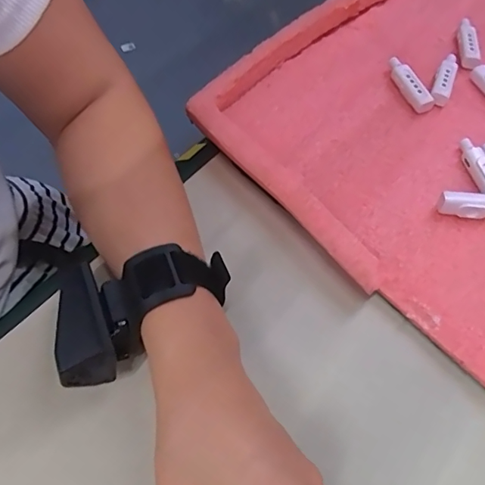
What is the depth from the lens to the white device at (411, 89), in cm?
38.3
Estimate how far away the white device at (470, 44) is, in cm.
40.9
